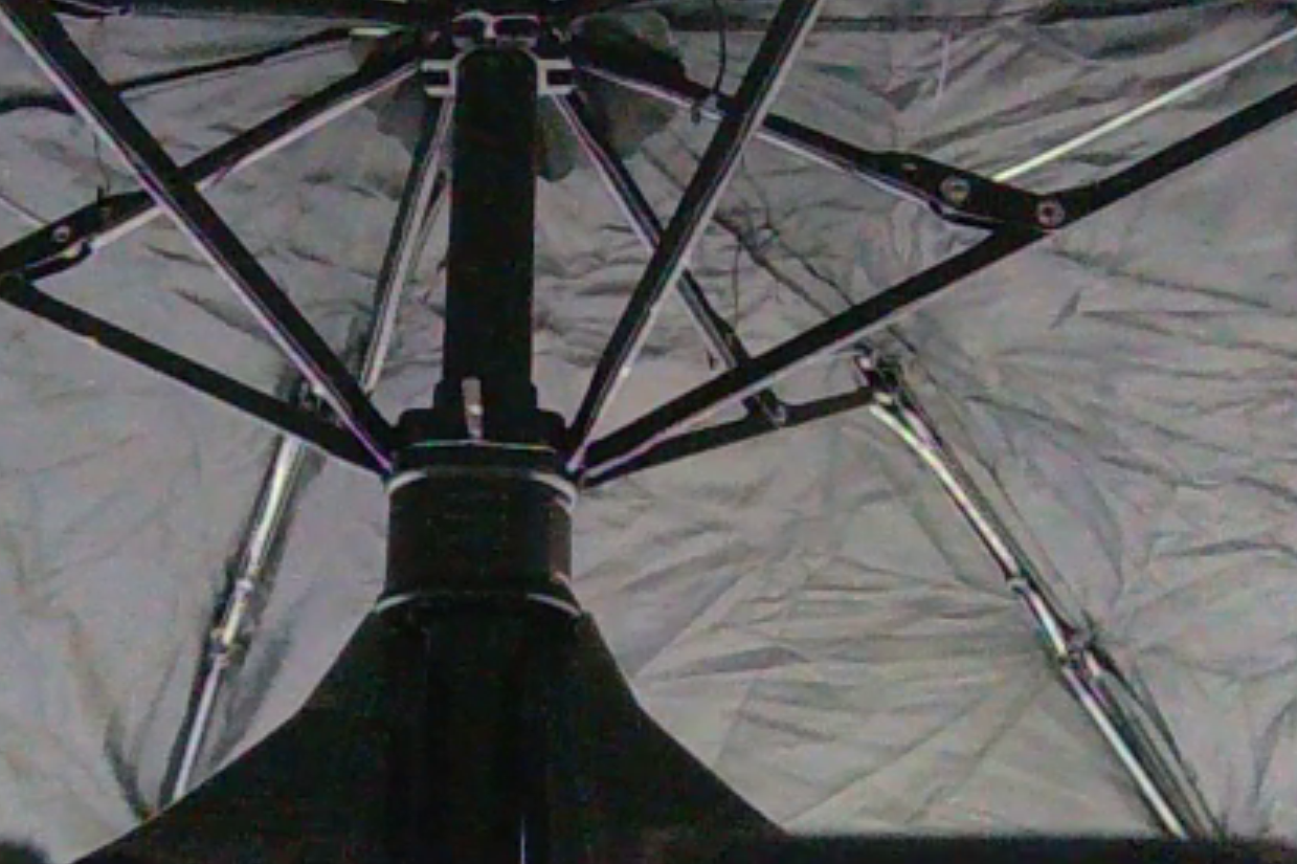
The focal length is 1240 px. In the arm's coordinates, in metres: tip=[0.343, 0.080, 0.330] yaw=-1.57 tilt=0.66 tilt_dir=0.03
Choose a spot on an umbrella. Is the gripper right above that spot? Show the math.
Umbrella: at (1132, 538)
Going straight down, the gripper lands at: (485, 637)
Offset right in the picture ≈ 0.237 m
Offset up in the picture ≈ -0.077 m (as if seen from straight overhead; perspective puts the point's pixel above the landing spot)
Picture right, in the arm's axes = (cos(yaw), sin(yaw)) = (cos(-1.57), sin(-1.57)) = (0.001, -1.000)
Picture up, in the arm's axes = (-sin(yaw), cos(yaw)) = (1.000, 0.001)
Move = offset right × picture right + offset up × picture up = 0.237 × (0.001, -1.000) + (-0.077) × (1.000, 0.001) = (-0.077, -0.237) m
Goal = tip + move = (0.343, 0.080) + (-0.077, -0.237) = (0.266, -0.157) m
Distance to move = √((-0.077)² + (-0.237)²) = 0.249 m
Lined up (within 0.02 m)? 0.249 ≥ 0.02, so no
